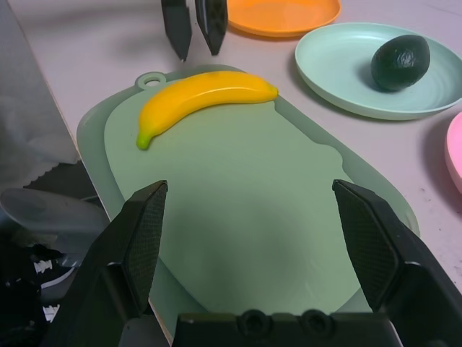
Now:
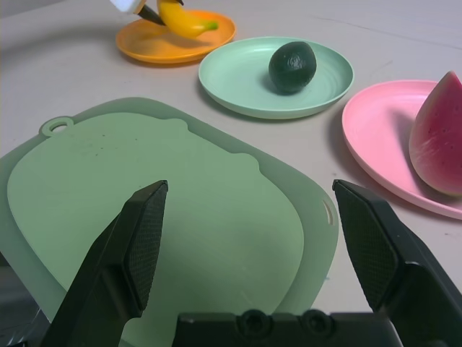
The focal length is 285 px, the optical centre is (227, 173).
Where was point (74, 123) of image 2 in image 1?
[166, 80]
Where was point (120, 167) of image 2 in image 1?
[205, 133]
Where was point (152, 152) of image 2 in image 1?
[236, 124]
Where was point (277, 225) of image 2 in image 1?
hidden
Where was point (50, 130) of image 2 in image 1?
[144, 83]
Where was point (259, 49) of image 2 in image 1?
[362, 36]
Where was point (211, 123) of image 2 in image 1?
[298, 107]
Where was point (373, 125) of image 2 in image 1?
out of view
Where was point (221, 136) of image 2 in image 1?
[307, 123]
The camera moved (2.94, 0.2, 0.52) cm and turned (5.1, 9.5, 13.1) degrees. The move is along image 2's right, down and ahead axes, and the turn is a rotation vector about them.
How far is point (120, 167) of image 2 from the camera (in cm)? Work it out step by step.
Match in image 1: (205, 133)
Lens distortion: small
With the camera's turn undone = (205, 133) rotated by (-5.1, -9.5, -13.1) degrees = (151, 169)
Shift in x = 151 − 120 = 31 px
Pixels from centre = 151 − 227 = -76 px
Depth = (focal length × move right − pixels from centre × move ahead) ÷ shift = (285 × 2.94 − (-76) × 0.52) ÷ 31 = (837.9 − (-39.52)) ÷ 31 = 877.42 ÷ 31 = 28.3 cm
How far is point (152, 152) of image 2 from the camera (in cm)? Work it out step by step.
Match in image 1: (236, 124)
Lens distortion: small
With the camera's turn undone = (236, 124) rotated by (-5.1, -9.5, -13.1) degrees = (181, 154)
Shift in x = 181 − 152 = 29 px
Pixels from centre = 181 − 227 = -46 px
Depth = (focal length × move right − pixels from centre × move ahead) ÷ shift = (285 × 2.94 − (-46) × 0.52) ÷ 29 = (837.9 − (-23.92)) ÷ 29 = 861.82 ÷ 29 = 29.7 cm
